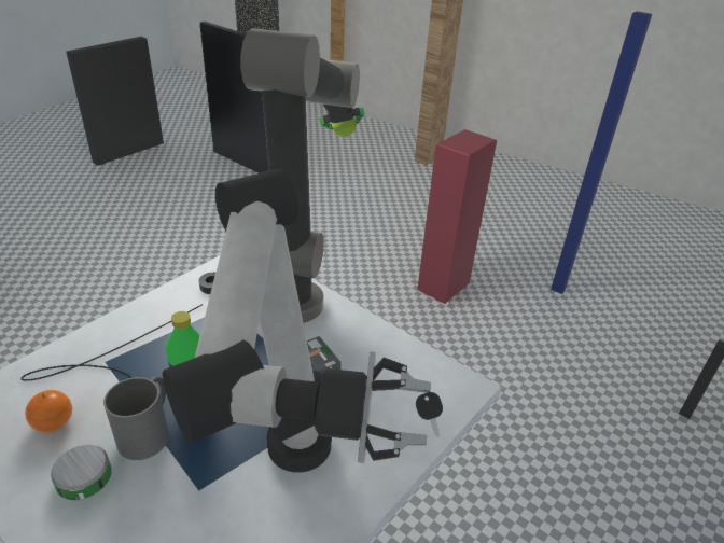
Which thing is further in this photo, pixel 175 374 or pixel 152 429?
pixel 152 429

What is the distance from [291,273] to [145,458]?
421mm

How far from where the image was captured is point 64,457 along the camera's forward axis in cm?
95.2

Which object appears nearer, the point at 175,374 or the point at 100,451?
the point at 175,374

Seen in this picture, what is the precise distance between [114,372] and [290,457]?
42.0cm

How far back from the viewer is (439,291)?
252.9 cm

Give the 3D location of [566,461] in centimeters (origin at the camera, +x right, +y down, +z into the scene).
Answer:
(65.9, 61.4, 191.8)

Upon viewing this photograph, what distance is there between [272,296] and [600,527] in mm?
1396

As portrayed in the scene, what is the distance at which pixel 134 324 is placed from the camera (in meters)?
1.265

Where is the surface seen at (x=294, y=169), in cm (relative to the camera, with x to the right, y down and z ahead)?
(-12.3, -18.6, 107.8)

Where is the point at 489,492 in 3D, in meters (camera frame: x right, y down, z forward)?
(0.389, 0.676, 1.811)

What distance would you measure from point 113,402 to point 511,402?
148.9 centimetres

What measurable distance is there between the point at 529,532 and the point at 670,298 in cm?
144.3

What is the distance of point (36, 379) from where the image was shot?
112.4 centimetres

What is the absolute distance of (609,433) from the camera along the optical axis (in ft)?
6.624

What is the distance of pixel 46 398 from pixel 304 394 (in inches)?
24.37

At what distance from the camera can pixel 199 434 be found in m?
0.609

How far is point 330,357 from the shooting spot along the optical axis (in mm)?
1174

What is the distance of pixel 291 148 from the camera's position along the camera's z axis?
3.434 ft

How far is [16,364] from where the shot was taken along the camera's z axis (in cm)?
115.6
